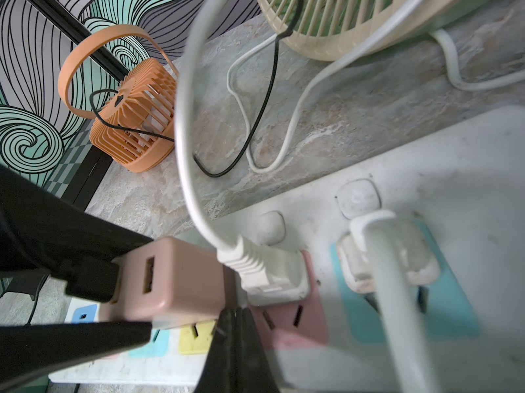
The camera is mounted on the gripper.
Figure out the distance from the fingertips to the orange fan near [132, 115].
24.8 cm
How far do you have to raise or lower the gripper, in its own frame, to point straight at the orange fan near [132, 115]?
4.9 cm up
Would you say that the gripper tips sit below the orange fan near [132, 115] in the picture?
yes
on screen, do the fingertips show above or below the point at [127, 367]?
above
